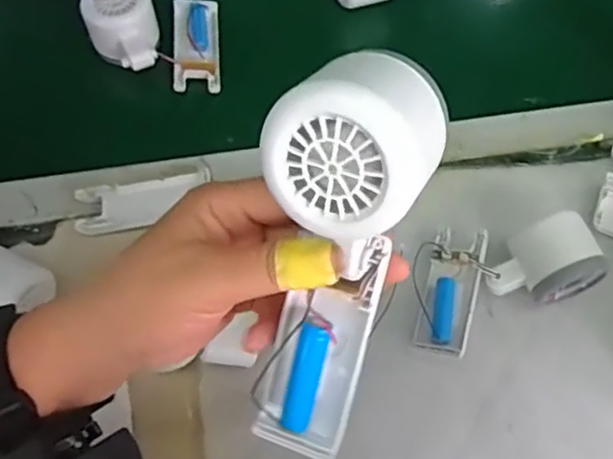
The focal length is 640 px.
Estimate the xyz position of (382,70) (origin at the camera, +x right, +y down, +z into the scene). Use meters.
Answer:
(0.027, -0.055, 0.223)

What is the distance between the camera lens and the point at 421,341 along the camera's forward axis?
46.6 cm

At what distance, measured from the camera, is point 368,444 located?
0.43 meters

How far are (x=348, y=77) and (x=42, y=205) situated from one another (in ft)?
1.23

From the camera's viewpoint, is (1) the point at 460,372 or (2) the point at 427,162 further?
(1) the point at 460,372

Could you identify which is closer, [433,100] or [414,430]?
[433,100]

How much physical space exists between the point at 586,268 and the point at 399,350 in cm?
14.9

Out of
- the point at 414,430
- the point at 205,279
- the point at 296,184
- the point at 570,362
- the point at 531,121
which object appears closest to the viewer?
the point at 296,184

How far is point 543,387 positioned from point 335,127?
33.8 cm

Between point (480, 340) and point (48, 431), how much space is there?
12.09 inches

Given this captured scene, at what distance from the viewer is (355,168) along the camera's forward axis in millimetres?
218

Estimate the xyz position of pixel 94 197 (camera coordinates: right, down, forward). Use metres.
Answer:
(-0.165, -0.025, 0.511)

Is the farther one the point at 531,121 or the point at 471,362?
the point at 531,121

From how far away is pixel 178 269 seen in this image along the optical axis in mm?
260

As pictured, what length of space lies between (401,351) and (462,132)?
21.1 centimetres

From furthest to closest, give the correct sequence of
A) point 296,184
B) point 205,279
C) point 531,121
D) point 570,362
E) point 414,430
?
point 531,121 → point 570,362 → point 414,430 → point 205,279 → point 296,184

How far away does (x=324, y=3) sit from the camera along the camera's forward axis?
0.63 meters

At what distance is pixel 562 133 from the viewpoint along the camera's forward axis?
564mm

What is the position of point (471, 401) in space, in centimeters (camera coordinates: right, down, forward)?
(11.8, 12.3, 45.3)

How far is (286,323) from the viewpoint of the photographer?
286 millimetres

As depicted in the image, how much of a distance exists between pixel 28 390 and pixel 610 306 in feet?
1.35

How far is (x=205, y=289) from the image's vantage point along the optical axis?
0.26 metres

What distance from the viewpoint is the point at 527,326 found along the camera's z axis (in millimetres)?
482
